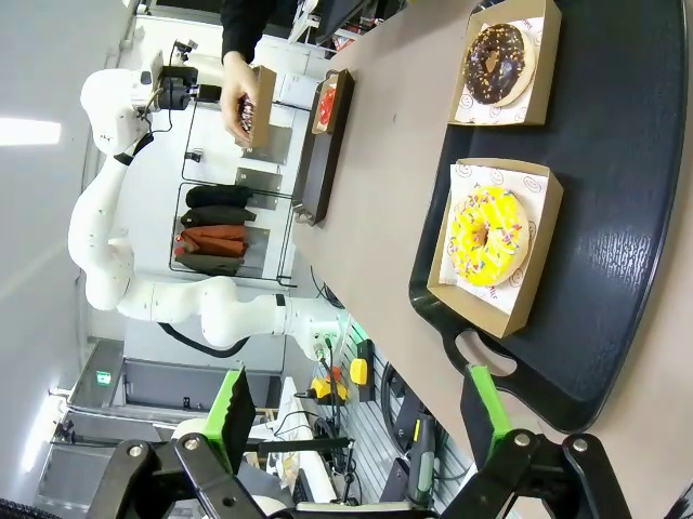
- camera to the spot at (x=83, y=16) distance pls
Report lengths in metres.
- 2.191m
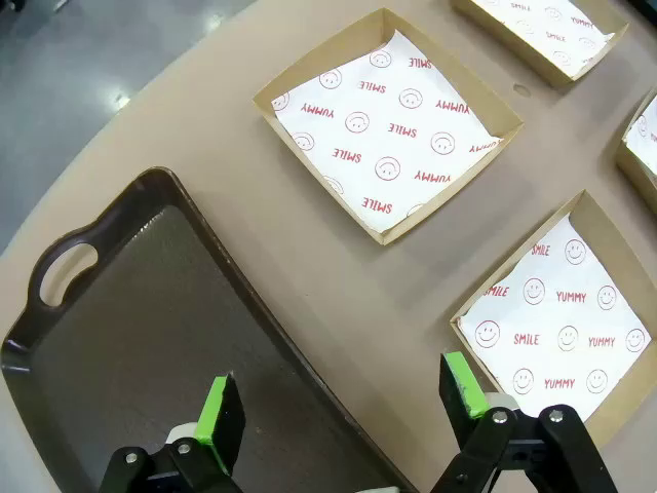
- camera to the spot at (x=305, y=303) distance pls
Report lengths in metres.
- 0.248m
